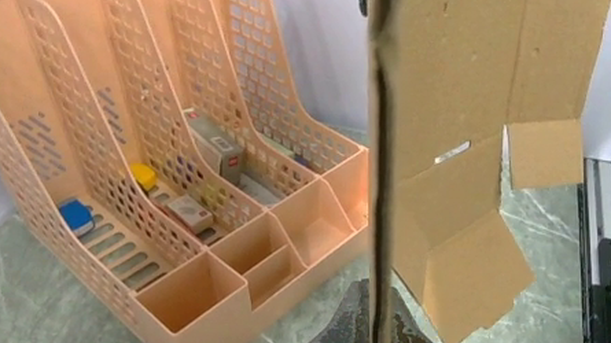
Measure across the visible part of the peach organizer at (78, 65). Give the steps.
Physical size ≈ 35.5 cm
Opposite edges: (24, 217), (287, 67)
Size in the image = √((287 − 24)² + (217 − 67)²) = 303 px
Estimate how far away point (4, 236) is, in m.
0.64
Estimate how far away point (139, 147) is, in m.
0.71
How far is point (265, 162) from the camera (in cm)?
68.5
